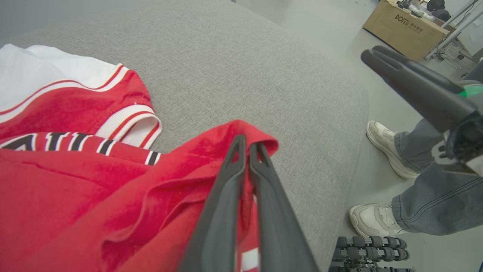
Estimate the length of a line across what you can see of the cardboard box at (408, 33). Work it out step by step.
True size ≈ 56.0 cm
Edge pixels: (372, 13), (433, 47)
Size in the image = √((433 − 372)² + (47 − 13)²) = 70 px
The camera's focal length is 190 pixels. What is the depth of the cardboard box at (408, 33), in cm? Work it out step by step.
Distance = focal length × true size ÷ size in the image = 190 × 56.0 ÷ 70 = 152.0 cm
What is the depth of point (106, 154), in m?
0.136
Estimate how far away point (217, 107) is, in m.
0.221
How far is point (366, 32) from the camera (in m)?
1.688
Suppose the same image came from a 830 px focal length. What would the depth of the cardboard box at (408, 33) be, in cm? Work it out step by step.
Distance = focal length × true size ÷ size in the image = 830 × 56.0 ÷ 70 = 664.0 cm
